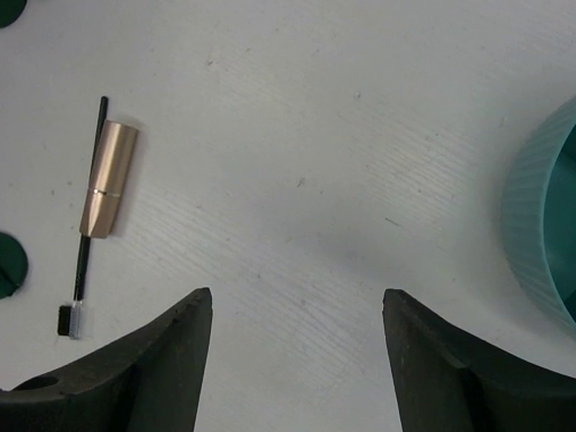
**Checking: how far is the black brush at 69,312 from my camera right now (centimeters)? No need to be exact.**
32 centimeters or so.

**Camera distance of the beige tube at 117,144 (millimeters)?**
Roughly 293 millimeters from the viewpoint.

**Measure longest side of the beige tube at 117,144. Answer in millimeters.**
Approximately 78 millimeters.

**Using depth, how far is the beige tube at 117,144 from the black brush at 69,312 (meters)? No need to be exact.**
I get 0.13 meters.

